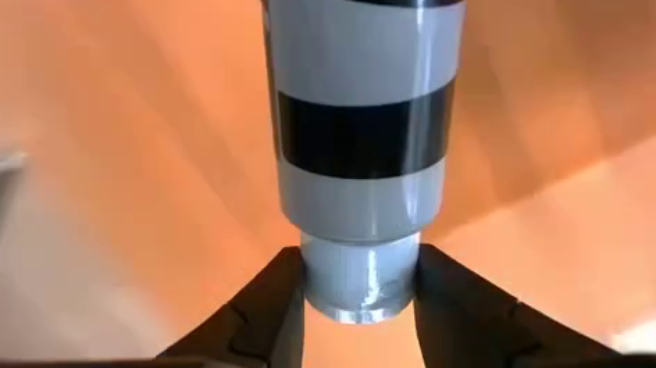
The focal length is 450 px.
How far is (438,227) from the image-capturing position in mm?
198

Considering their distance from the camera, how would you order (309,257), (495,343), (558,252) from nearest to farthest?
(495,343) → (309,257) → (558,252)

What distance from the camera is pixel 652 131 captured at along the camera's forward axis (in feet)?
0.60

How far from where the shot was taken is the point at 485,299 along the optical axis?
0.08 metres

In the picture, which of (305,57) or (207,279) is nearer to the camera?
(305,57)

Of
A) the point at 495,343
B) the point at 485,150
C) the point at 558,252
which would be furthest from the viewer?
the point at 558,252

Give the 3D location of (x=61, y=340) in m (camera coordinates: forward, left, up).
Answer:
(0.217, 0.130, -0.077)

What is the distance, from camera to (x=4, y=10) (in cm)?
15.5

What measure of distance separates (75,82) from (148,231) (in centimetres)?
6.6

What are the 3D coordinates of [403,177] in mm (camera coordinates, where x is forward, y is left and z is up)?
(78, -13, 1)

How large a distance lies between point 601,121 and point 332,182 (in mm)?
149

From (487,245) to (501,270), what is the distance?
0.63 inches

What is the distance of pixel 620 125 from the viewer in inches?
7.11

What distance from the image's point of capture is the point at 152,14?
0.517ft

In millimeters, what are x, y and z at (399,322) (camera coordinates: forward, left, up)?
(220, -35, -67)

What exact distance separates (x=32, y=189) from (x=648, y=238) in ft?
0.88

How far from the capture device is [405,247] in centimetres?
8.9

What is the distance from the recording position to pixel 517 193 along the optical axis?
192mm

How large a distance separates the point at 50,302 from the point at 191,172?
0.10 m

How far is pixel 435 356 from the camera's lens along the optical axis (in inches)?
3.36

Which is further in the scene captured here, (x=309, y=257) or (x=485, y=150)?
(x=485, y=150)

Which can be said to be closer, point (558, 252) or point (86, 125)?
point (86, 125)

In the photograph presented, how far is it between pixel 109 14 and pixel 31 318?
0.490 ft
